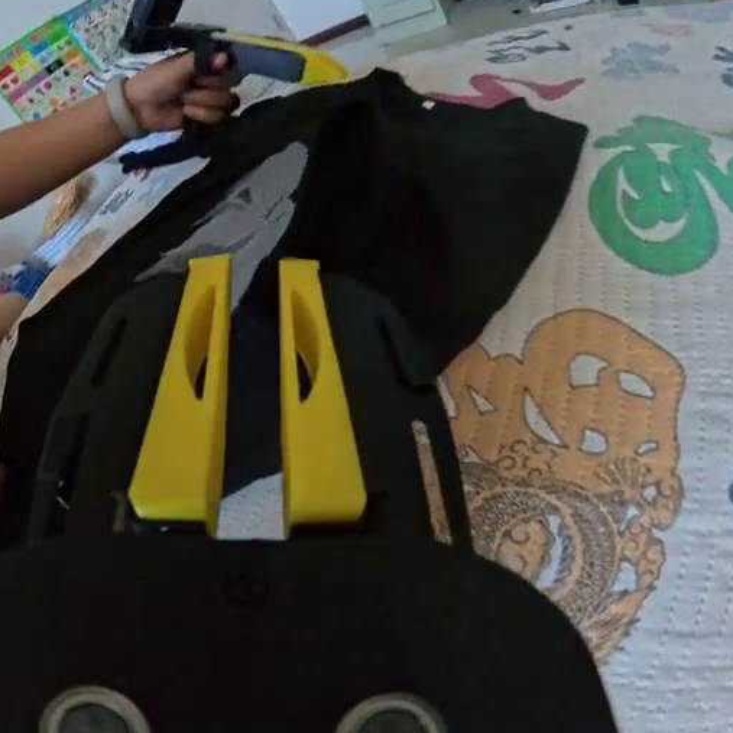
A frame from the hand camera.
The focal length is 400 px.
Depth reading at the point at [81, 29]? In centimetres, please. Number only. 102.7
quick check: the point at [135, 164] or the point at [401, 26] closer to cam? point at [135, 164]
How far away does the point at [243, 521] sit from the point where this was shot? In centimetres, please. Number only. 20.4
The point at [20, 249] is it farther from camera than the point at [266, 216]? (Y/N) Y
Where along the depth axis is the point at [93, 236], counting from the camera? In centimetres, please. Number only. 58.4
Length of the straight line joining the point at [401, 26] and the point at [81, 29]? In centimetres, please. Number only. 151.1
